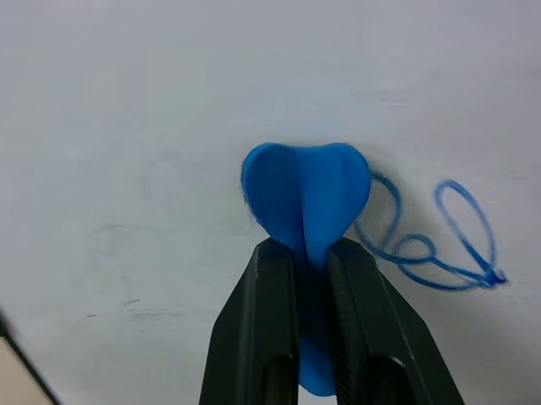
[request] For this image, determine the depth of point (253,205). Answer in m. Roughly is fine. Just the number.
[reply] 0.09
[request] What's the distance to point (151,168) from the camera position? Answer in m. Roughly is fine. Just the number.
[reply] 0.11
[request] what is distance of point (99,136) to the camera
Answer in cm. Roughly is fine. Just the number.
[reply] 11
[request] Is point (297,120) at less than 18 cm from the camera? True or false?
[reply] true
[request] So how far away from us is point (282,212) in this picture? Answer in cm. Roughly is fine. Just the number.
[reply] 9
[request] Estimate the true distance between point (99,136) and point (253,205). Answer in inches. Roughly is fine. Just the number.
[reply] 2
